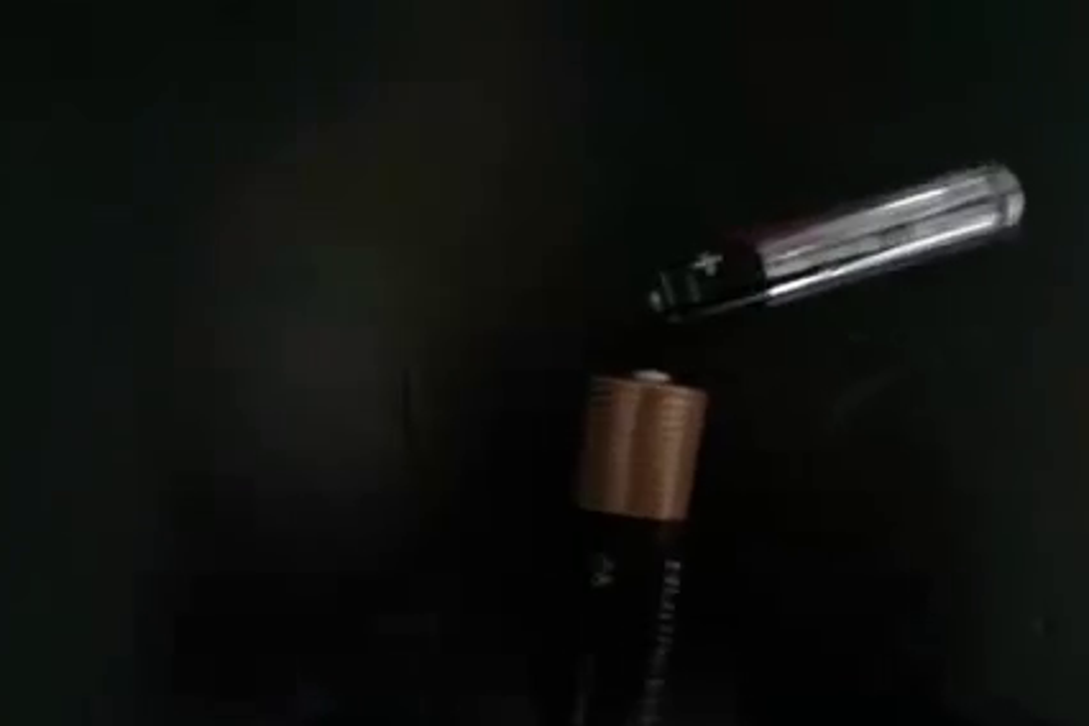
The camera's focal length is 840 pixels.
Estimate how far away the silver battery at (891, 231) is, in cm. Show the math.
True span ≈ 4.4 cm
Edges: (649, 308), (1025, 189)
Apparent span = √((1025 - 649)² + (308 - 189)²) = 394 px
Depth = focal length × true span / apparent span = 840 × 4.4 / 394 = 9.4 cm
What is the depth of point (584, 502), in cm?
10.3
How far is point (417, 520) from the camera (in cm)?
10.6
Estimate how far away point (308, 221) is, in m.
0.103
